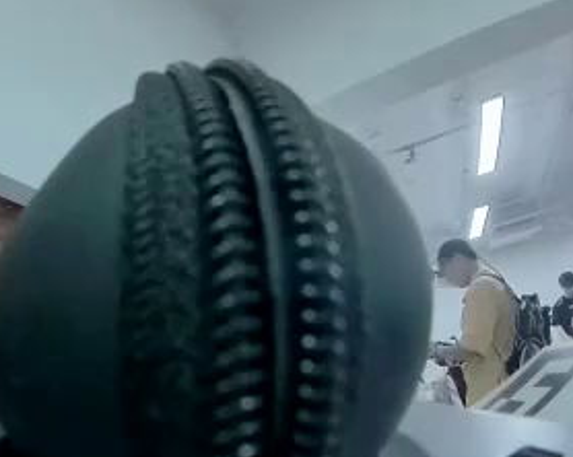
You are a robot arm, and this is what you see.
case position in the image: column 198, row 313
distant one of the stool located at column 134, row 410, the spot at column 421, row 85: not in frame
